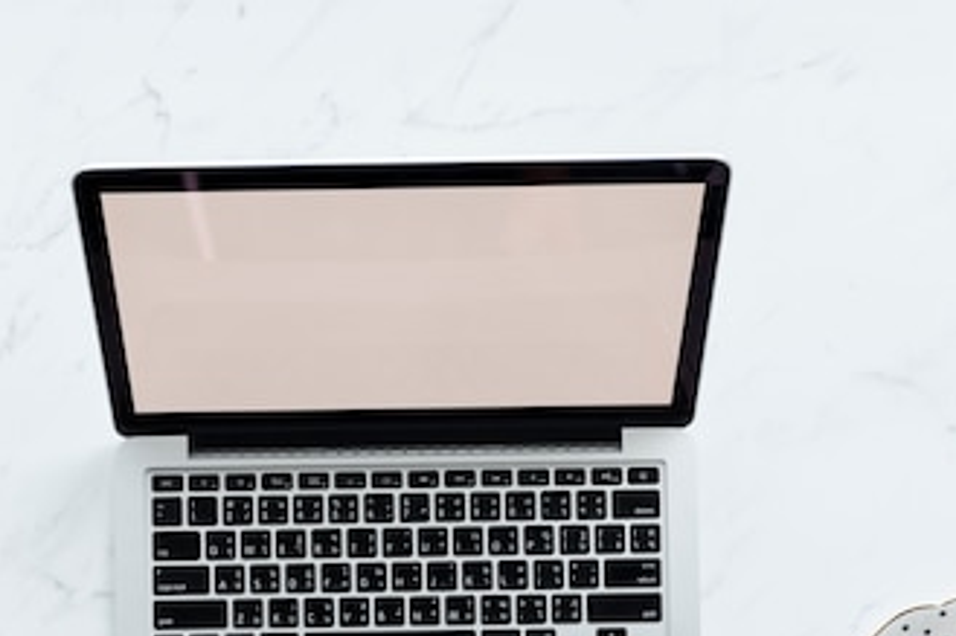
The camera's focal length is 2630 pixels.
Question: How far apart, point to point, are the laptop keyboard at x=405, y=567 and the laptop at x=402, y=498?
[1] 0.12 meters [2] 0.07 meters [3] 0.04 meters
Answer: 3

